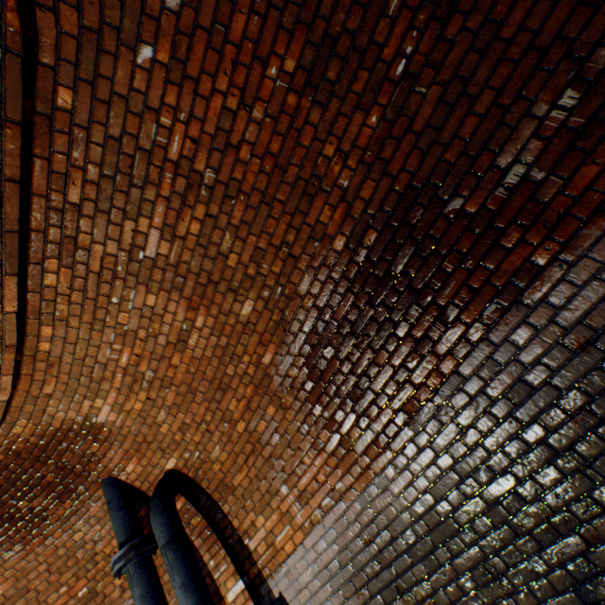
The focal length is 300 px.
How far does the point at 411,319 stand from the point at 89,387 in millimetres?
3245

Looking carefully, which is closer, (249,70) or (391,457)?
(249,70)

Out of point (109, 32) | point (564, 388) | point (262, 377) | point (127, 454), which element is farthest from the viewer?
point (127, 454)

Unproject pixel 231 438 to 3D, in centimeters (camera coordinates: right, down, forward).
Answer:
(-79, 149, 333)

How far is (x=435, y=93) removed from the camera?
1827mm

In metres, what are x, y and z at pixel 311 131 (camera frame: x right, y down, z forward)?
(0.06, -1.19, 2.11)

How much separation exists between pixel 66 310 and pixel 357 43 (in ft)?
9.91

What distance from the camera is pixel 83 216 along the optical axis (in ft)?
7.44

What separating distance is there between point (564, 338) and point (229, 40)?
263 centimetres

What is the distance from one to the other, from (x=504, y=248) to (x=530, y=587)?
6.46 feet

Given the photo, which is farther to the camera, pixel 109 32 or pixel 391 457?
pixel 391 457

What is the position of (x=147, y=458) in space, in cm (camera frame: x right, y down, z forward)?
(-187, 189, 365)

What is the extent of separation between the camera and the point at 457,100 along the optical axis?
1.79 meters

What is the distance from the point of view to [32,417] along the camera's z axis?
3.10 meters

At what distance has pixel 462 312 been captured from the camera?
1.91 m

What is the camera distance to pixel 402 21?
179 centimetres

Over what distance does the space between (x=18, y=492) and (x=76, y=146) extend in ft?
12.8

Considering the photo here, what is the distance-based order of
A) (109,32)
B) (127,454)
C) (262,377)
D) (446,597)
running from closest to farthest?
(109,32) → (446,597) → (262,377) → (127,454)

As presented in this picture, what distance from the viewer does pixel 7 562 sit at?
11.7 ft

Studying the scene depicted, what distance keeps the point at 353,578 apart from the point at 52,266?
356 cm

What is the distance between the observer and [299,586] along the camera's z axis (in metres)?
2.91

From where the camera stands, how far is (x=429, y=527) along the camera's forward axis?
6.98ft

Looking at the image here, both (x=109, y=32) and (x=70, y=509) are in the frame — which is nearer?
(x=109, y=32)
